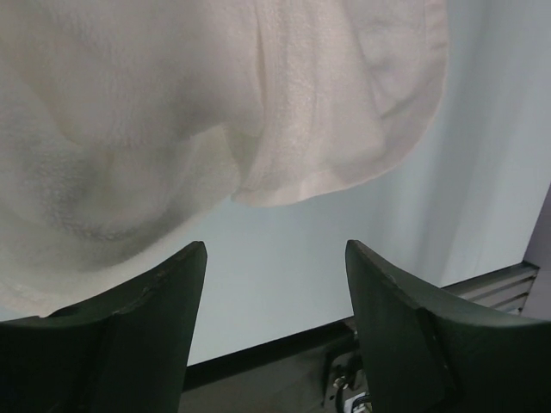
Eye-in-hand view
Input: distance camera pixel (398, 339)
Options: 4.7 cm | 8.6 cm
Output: 8.6 cm
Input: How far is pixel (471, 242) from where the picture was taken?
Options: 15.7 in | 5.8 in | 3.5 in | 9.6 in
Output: 15.7 in
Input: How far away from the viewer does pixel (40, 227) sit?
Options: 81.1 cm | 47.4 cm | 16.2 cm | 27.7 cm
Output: 16.2 cm
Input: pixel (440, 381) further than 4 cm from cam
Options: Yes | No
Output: Yes
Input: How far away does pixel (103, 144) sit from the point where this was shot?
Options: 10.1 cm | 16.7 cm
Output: 16.7 cm
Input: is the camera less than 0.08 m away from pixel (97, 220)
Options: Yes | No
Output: No
